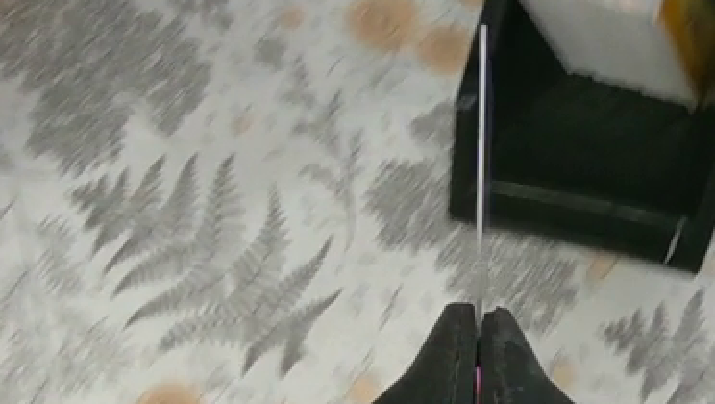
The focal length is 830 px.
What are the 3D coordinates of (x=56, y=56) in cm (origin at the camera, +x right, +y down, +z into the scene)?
(-16.5, -8.1, 49.5)

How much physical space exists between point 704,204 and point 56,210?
0.329 meters

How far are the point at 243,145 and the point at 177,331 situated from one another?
0.335ft

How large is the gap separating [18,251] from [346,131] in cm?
18.2

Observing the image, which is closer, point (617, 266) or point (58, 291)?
point (617, 266)

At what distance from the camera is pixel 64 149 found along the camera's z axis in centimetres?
47.6

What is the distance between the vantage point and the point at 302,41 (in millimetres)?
468

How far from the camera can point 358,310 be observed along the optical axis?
41.6 centimetres

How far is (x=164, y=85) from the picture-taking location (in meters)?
0.476

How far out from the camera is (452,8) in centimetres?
45.6

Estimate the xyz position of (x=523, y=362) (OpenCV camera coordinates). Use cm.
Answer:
(2.2, 2.1, 10.8)

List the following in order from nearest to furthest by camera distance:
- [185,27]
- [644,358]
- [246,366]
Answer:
[644,358] → [246,366] → [185,27]

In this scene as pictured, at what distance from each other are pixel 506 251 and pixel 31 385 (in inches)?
9.64

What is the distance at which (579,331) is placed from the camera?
39.0 cm

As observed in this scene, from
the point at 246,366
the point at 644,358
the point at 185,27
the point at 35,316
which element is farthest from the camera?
the point at 185,27

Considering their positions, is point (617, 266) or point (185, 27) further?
point (185, 27)

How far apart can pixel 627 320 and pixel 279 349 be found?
171 millimetres

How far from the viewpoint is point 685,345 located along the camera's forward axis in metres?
0.378

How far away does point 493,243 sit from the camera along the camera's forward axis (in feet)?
1.352

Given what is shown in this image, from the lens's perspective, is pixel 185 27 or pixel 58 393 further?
pixel 185 27

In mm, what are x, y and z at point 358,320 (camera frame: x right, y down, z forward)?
(2, 58, 414)

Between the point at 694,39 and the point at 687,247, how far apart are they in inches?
3.95

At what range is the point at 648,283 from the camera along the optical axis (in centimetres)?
39.0
